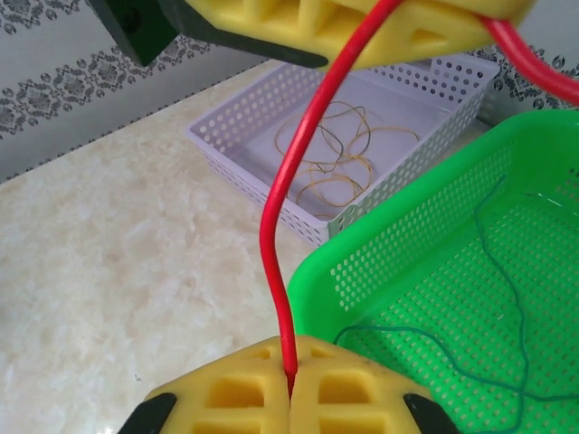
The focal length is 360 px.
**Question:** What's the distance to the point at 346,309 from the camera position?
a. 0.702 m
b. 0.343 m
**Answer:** b. 0.343 m

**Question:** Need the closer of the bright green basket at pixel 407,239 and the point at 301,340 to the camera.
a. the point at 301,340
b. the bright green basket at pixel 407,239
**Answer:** a. the point at 301,340

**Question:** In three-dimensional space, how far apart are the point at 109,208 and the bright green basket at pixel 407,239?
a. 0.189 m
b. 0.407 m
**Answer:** b. 0.407 m

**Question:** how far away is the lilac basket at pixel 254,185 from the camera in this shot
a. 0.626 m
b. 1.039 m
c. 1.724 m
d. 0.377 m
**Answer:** d. 0.377 m

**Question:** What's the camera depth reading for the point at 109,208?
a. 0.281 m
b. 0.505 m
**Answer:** b. 0.505 m

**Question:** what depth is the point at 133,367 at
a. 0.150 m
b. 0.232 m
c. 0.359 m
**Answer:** c. 0.359 m

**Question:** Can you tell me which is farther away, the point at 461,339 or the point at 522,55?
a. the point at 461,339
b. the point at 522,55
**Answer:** a. the point at 461,339

